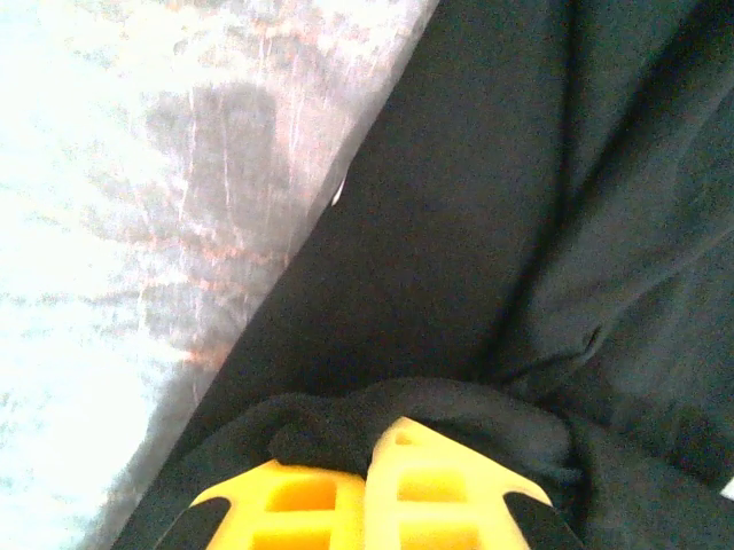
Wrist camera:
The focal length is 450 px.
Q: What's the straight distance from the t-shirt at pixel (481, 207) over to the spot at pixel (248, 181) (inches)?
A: The distance is about 2.8 inches.
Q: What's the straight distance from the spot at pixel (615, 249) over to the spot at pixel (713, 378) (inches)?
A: The distance is about 3.6 inches.
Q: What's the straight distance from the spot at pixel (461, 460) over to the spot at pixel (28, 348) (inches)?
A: The distance is about 4.6 inches.
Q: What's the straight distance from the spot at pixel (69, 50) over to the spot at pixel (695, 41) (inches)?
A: The distance is about 6.7 inches.
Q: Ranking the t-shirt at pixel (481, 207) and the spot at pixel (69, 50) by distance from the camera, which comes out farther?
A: That's the t-shirt at pixel (481, 207).
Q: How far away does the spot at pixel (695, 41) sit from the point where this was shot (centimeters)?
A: The camera is 13.2 centimeters from the spot at pixel (695, 41).
